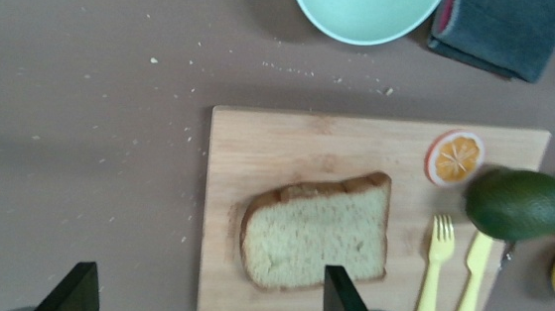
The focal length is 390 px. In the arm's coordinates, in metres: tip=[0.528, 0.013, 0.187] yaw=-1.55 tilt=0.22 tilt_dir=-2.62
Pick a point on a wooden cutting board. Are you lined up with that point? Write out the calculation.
Wooden cutting board: at (262, 152)
Where the gripper would land: (202, 136)
Gap right in the image ≈ 0.053 m
Gap up in the image ≈ -0.013 m
Image right, in the arm's axes = (cos(yaw), sin(yaw)) = (cos(-1.55), sin(-1.55)) = (0.021, -1.000)
Image up, in the arm's axes = (-sin(yaw), cos(yaw)) = (1.000, 0.021)
Move = gap right × image right + gap up × image up = 0.053 × (0.021, -1.000) + (-0.013) × (1.000, 0.021) = (-0.012, -0.053) m
Target = tip + move = (0.528, 0.013) + (-0.012, -0.053) = (0.516, -0.040) m
Distance to move = √((-0.012)² + (-0.053)²) = 0.054 m
Lined up (within 0.02 m)? 0.054 ≥ 0.02, so no
